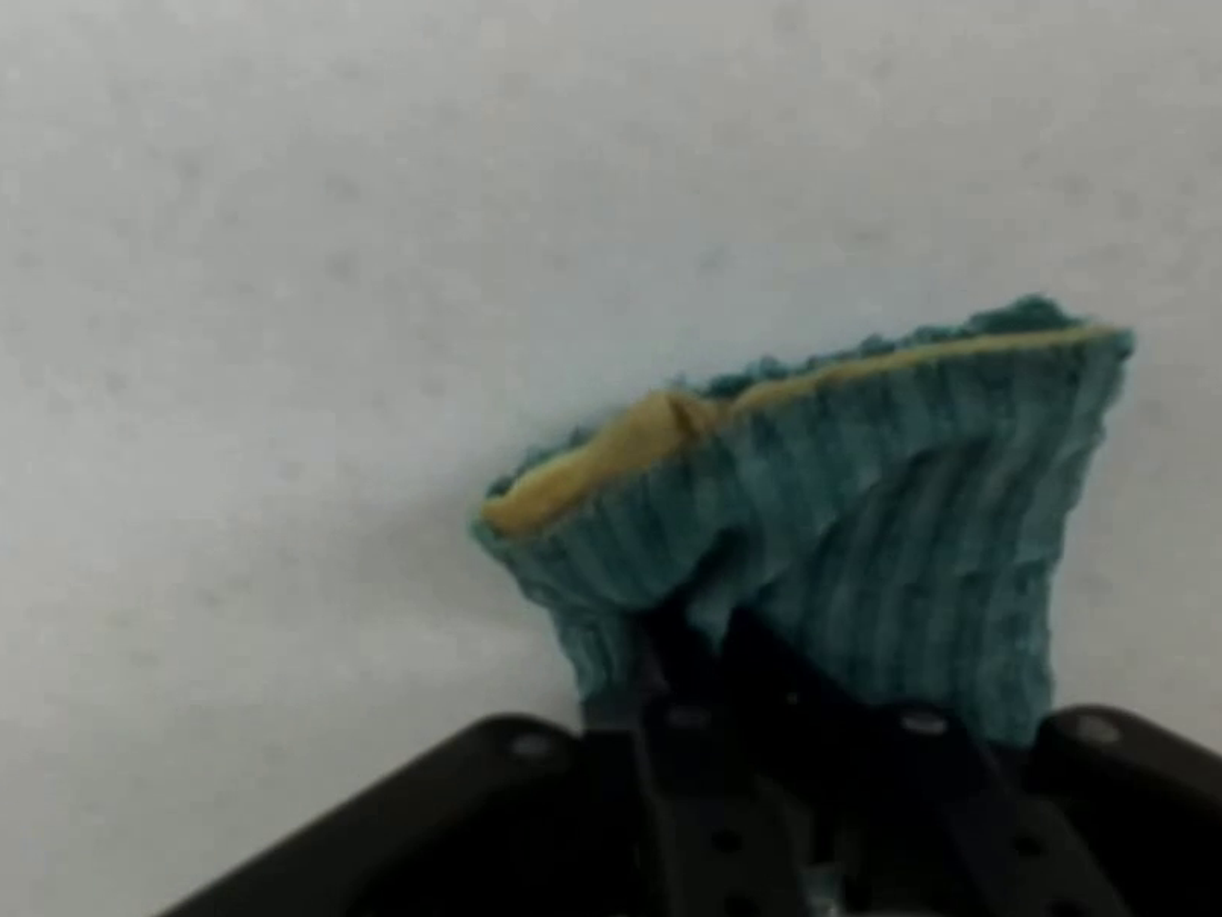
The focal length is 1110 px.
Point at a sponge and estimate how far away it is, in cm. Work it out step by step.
Position in the image: (832, 491)
Opposite edges: (523, 464), (1063, 525)
Size in the image = √((1063 - 523)² + (525 - 464)²) = 543 px
Physical size ≈ 7.1 cm
Depth = focal length · physical size / size in the image = 1110 · 7.1 / 543 = 14.5 cm
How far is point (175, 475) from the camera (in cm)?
16.7
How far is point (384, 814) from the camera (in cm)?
10.7
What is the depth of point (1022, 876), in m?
0.093
